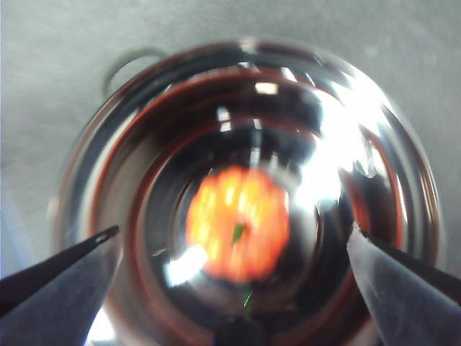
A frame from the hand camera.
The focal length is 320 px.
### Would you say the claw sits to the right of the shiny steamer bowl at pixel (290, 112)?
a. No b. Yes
a.

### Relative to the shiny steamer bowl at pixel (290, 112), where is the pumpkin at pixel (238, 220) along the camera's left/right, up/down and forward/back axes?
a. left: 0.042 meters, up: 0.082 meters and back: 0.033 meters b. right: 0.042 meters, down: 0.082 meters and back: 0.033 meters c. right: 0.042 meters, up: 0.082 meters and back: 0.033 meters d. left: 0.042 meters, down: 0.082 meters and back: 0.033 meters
d.

